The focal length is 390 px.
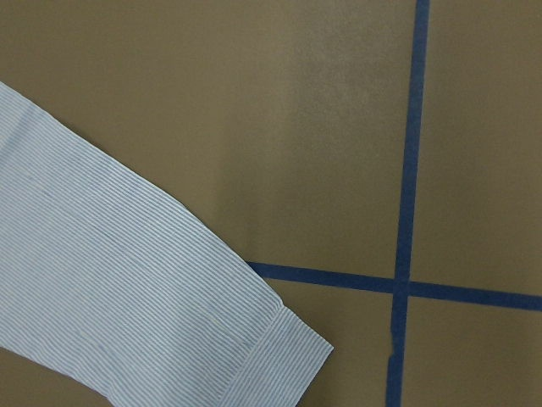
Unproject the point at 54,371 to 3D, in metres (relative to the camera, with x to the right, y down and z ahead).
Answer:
(-0.158, 0.123, 0.283)

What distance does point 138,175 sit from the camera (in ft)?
0.973

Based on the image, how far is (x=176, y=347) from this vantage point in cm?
27.4

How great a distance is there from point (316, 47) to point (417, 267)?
0.177 meters

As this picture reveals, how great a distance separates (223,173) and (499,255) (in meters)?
0.198

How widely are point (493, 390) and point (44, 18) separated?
0.439 metres

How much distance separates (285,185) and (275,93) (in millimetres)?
70

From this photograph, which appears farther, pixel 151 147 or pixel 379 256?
pixel 151 147

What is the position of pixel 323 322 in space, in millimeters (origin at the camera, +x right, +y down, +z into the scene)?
(35, 82, 267)

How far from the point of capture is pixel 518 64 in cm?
27.7

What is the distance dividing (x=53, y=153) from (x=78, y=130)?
0.084 ft

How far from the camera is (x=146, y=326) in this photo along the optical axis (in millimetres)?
279

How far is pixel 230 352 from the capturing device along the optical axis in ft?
0.880

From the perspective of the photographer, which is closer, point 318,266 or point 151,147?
point 318,266

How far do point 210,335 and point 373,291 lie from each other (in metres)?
0.116

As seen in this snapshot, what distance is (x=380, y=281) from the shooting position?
0.266 metres

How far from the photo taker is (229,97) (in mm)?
298

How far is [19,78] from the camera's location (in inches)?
12.67

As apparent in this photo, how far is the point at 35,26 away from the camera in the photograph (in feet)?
1.075

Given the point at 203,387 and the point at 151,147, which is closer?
the point at 203,387

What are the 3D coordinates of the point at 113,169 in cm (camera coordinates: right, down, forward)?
(-12.1, -2.5, 30.0)
